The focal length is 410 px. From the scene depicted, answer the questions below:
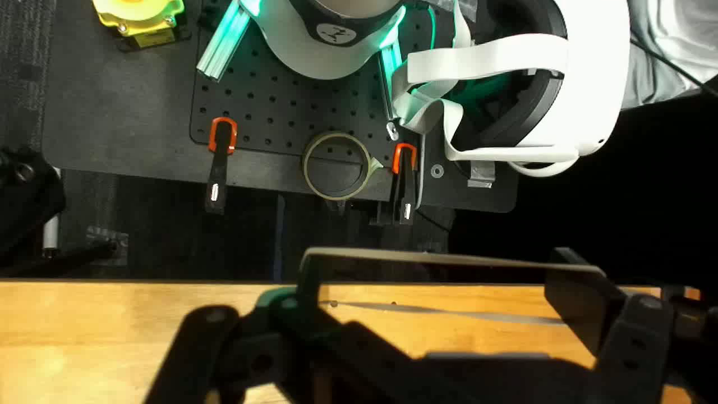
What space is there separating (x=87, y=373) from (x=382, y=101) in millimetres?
461

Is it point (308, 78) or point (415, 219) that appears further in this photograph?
point (415, 219)

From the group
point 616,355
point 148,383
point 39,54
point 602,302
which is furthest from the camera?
point 39,54

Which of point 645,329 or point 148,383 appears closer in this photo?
point 645,329

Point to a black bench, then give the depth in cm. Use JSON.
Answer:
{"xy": [124, 111], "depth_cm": 45.6}

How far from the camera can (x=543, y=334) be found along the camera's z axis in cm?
60.5

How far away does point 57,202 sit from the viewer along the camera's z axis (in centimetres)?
125.2

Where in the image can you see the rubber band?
(406,256)

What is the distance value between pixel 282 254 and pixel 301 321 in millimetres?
1380

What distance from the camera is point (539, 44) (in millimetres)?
339

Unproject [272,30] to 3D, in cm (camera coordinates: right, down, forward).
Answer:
(-9.7, -18.8, 44.7)

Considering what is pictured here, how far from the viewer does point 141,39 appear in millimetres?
441

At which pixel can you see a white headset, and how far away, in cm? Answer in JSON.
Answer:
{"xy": [597, 73], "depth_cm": 35.5}

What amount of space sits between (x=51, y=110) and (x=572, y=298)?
519mm

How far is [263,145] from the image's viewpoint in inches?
19.33

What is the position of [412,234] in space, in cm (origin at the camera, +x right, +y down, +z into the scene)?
(20.2, 12.2, 162.5)

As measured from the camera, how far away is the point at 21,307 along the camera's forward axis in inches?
16.95

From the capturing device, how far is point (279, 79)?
19.42 inches

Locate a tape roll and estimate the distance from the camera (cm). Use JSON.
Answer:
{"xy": [336, 197], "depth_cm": 51.2}

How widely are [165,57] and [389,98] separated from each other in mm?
265

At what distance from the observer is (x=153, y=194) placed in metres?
1.337
